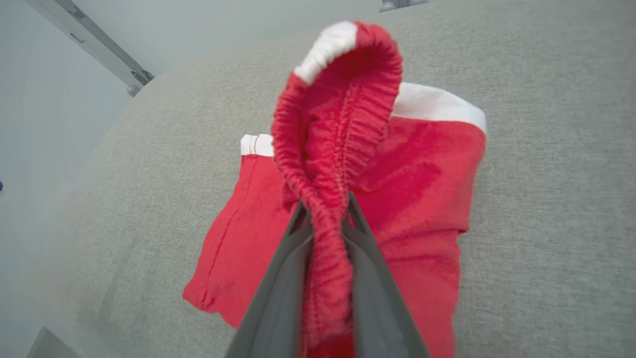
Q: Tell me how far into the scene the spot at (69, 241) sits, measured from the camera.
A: 33.1 cm
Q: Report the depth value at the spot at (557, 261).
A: 12.9 cm
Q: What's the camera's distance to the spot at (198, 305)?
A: 18.1 cm
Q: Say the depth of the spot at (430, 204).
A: 12.4 cm
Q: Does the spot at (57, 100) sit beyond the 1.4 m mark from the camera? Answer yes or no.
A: no
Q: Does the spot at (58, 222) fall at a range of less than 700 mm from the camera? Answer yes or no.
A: yes
